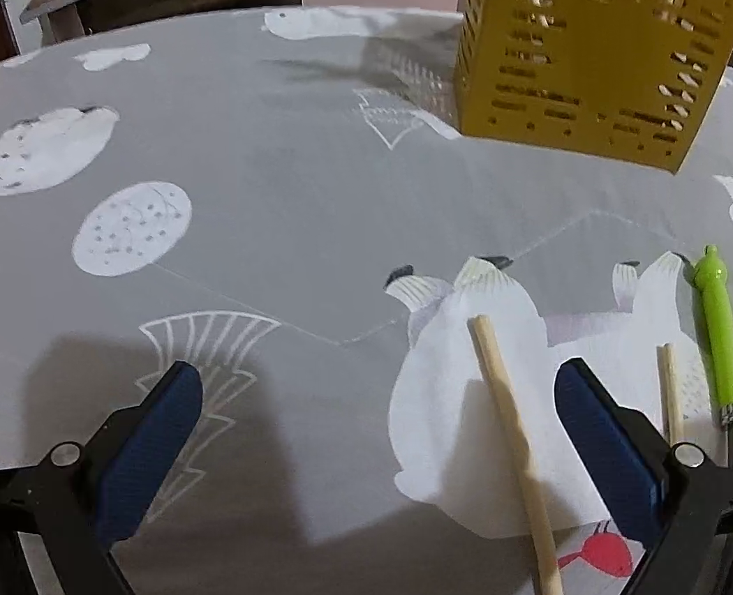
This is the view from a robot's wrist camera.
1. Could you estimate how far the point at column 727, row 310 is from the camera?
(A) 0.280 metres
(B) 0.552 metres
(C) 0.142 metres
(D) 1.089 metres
(C) 0.142 metres
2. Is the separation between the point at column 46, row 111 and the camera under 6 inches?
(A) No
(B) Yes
(A) No
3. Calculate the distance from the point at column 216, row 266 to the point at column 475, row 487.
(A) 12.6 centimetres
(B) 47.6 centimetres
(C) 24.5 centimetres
(A) 12.6 centimetres
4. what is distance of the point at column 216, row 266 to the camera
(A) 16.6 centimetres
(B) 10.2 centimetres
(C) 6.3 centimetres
(A) 16.6 centimetres
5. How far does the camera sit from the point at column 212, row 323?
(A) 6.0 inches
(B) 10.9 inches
(A) 6.0 inches
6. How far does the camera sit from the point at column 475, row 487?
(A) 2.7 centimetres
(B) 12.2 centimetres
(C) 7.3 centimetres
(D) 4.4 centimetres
(B) 12.2 centimetres
